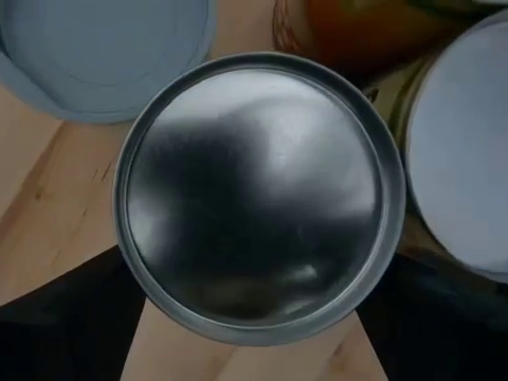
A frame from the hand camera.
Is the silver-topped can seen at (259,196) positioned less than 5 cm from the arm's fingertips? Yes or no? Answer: yes
